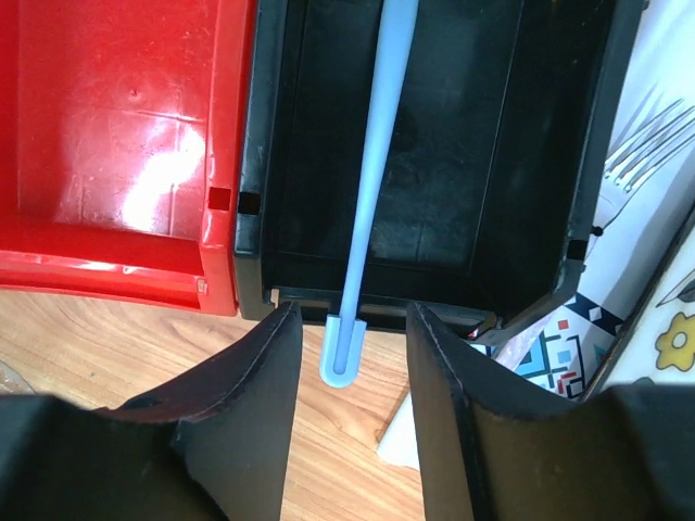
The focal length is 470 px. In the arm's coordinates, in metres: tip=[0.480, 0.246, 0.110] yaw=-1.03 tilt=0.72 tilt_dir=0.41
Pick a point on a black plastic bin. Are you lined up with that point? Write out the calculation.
Black plastic bin: pixel (518, 163)
Going straight down, the gripper lands at: (330, 284)
Offset right in the image ≈ 0.081 m
Offset up in the image ≈ 0.048 m
Image right, in the arm's axes = (cos(yaw), sin(yaw)) = (cos(-1.03), sin(-1.03)) = (0.515, -0.857)
Image up, in the arm's axes = (-sin(yaw), cos(yaw)) = (0.857, 0.515)
Move = offset right × image right + offset up × image up = 0.081 × (0.515, -0.857) + 0.048 × (0.857, 0.515) = (0.083, -0.045) m
Target = tip + move = (0.480, 0.246) + (0.083, -0.045) = (0.563, 0.201) m
Length of the move = √(0.083² + (-0.045)²) = 0.094 m
Lined up (within 0.02 m)? 0.094 ≥ 0.02, so no
